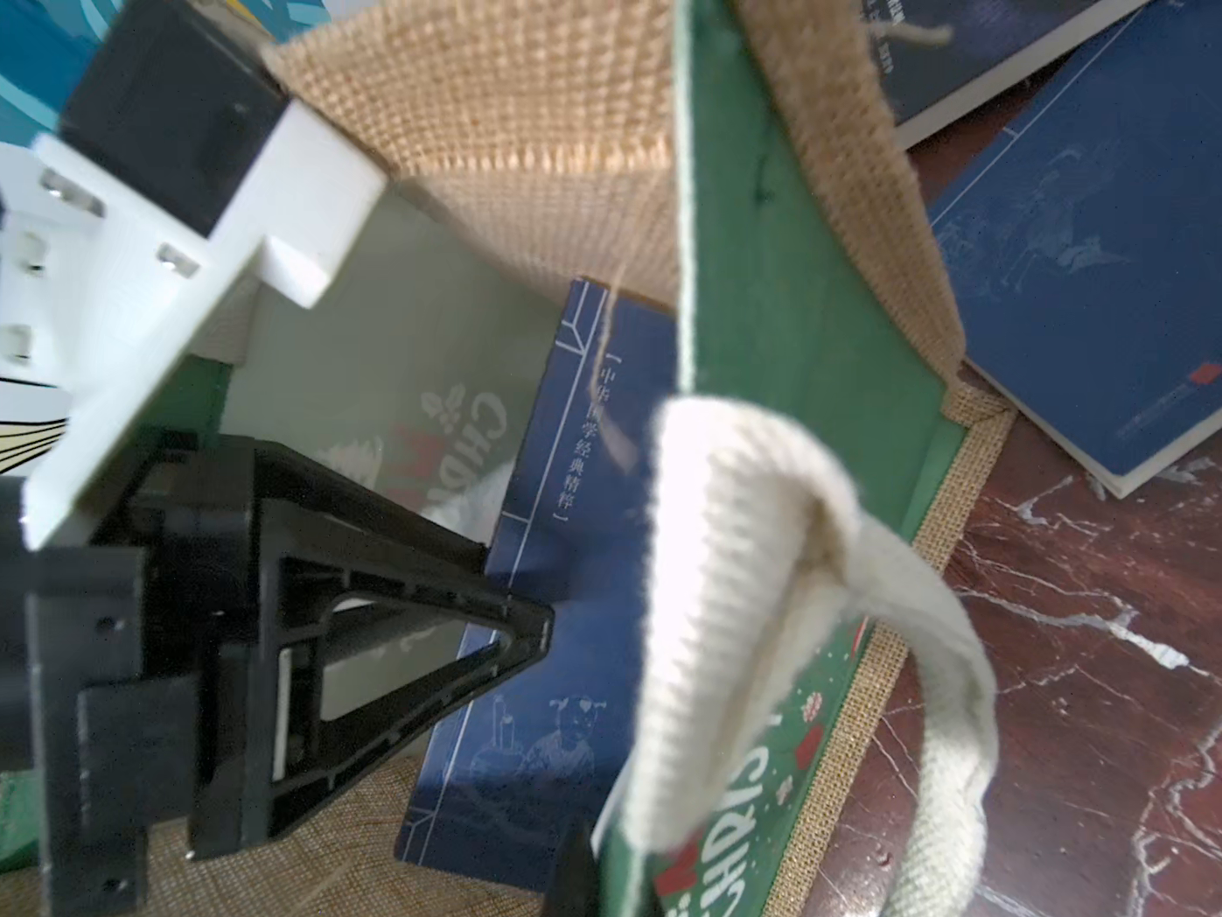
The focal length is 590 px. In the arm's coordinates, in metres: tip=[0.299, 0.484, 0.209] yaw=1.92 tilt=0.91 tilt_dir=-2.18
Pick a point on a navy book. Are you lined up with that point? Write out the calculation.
Navy book: pixel (527, 756)
Where the gripper would land, going straight down: (879, 745)
Error right in the picture ~ -0.075 m
Error up in the picture ~ 0.002 m
Picture right, in the arm's axes = (cos(yaw), sin(yaw)) = (cos(1.92), sin(1.92)) = (-0.342, 0.940)
Picture up, in the arm's axes = (-sin(yaw), cos(yaw)) = (-0.940, -0.342)
Move = error right * picture right + error up * picture up = -0.075 * (-0.342, 0.940) + 0.002 * (-0.940, -0.342) = (0.024, -0.071) m
Goal = tip + move = (0.299, 0.484) + (0.024, -0.071) = (0.323, 0.413) m
Distance to move = sqrt(0.024**2 + (-0.071)**2) = 0.075 m
Lined up (within 0.02 m)? 0.075 >= 0.02, so no
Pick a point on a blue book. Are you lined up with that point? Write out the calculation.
Blue book: pixel (1203, 209)
Where the gripper would land, going straight down: (879, 745)
Error right in the picture ~ 0.122 m
Error up in the picture ~ 0.167 m
Picture right, in the arm's axes = (cos(yaw), sin(yaw)) = (cos(1.92), sin(1.92)) = (-0.342, 0.940)
Picture up, in the arm's axes = (-sin(yaw), cos(yaw)) = (-0.940, -0.342)
Move = error right * picture right + error up * picture up = 0.122 * (-0.342, 0.940) + 0.167 * (-0.940, -0.342) = (-0.199, 0.058) m
Goal = tip + move = (0.299, 0.484) + (-0.199, 0.058) = (0.100, 0.542) m
Distance to move = sqrt((-0.199)**2 + 0.058**2) = 0.207 m
Lined up (within 0.02 m)? 0.207 >= 0.02, so no
